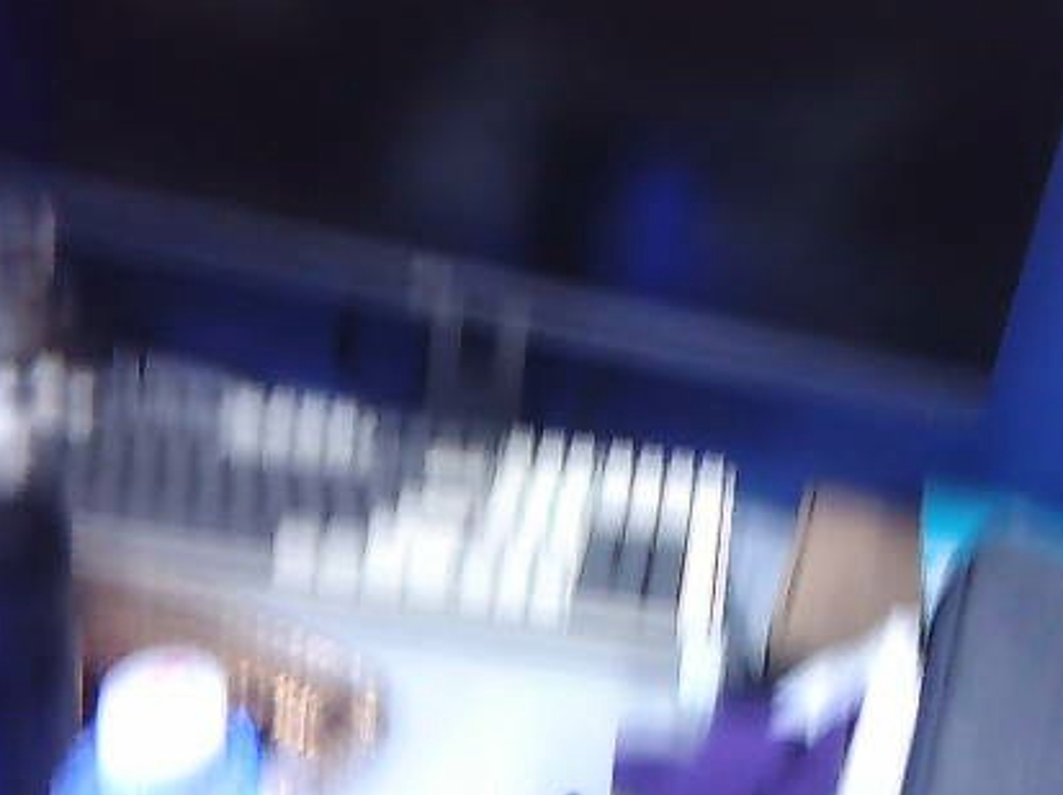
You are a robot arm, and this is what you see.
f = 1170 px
Input: Quick one: is the white cap at (x=160, y=713) farther from the lens than the white-and-grey keyboard at (x=320, y=495), or closer?
(A) farther
(B) closer
Output: (B)
Input: what move in the camera's directions, left/right, up/down and forward/back, gets the black monitor at (x=698, y=24) to where the white-and-grey keyboard at (x=320, y=495) is?
(A) 21.5 cm to the left; 24.2 cm up; 9.2 cm forward
(B) 21.5 cm to the right; 24.2 cm up; 9.2 cm forward
(C) 21.5 cm to the right; 24.2 cm down; 9.2 cm forward
(D) 21.5 cm to the left; 24.2 cm down; 9.2 cm forward
Output: (D)
Input: To get to the white cap at (x=160, y=713), what vertical direction in the photo does the white-and-grey keyboard at (x=320, y=495) need to move in?
(A) down
(B) up
Output: (A)
Input: Is the white cap at (x=160, y=713) sitting left or right of the black monitor in the photo?
(A) right
(B) left
Output: (B)
